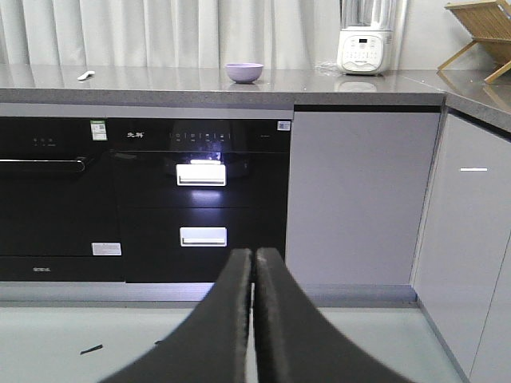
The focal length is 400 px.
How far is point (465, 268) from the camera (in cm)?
109.7
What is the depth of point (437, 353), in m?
1.313
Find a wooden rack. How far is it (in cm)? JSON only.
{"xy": [485, 17], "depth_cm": 145.6}
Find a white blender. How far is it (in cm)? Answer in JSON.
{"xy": [366, 19], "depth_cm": 159.7}
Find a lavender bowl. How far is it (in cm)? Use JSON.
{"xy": [240, 72], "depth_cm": 130.8}
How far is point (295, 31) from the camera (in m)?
1.743
